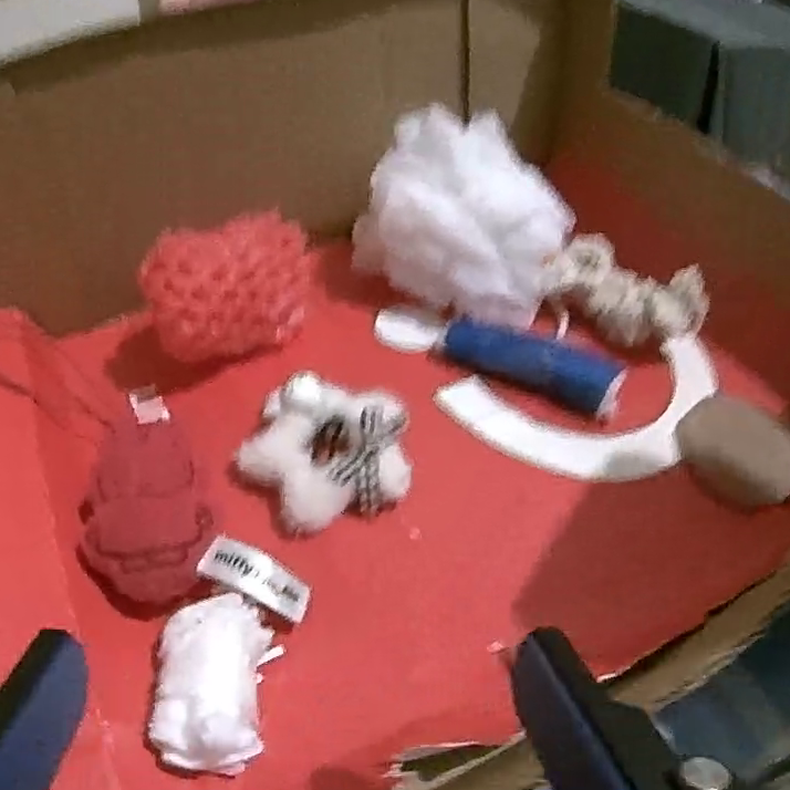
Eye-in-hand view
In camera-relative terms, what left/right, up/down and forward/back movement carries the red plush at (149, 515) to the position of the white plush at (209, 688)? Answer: right: 0.8 inches; down: 1.8 inches; back: 1.1 inches
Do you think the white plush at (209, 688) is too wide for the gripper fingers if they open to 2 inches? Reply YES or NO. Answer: NO
